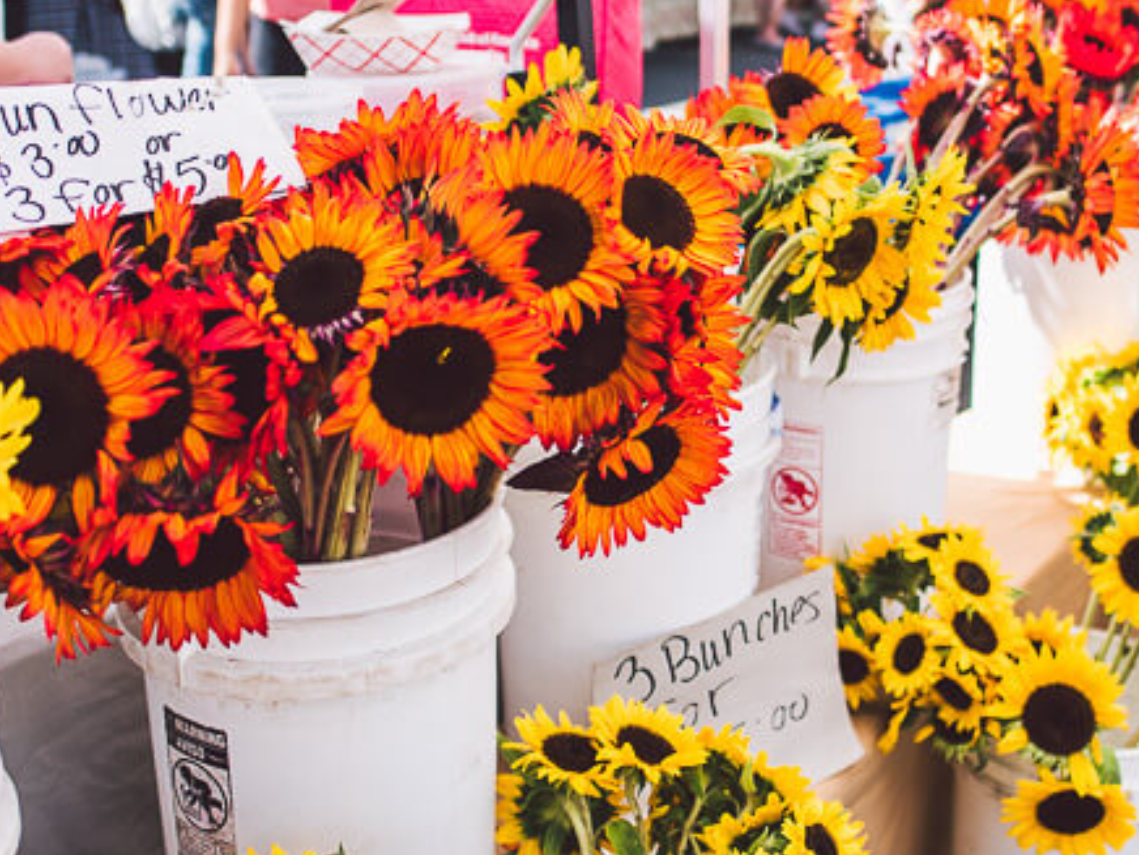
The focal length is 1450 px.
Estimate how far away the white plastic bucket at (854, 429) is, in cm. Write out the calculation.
Edges: (963, 279), (766, 581)
True size ≈ 38.5 cm
Size in the image = √((963 - 766)² + (581 - 279)²) = 361 px
Distance = focal length × true size / size in the image = 1450 × 38.5 / 361 = 154.6 cm
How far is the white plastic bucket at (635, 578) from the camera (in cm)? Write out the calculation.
Edges: (772, 372), (504, 718)
True size ≈ 36.0 cm
Size in the image = √((772 - 504)² + (718 - 372)²) = 438 px
Distance = focal length × true size / size in the image = 1450 × 36.0 / 438 = 119.2 cm
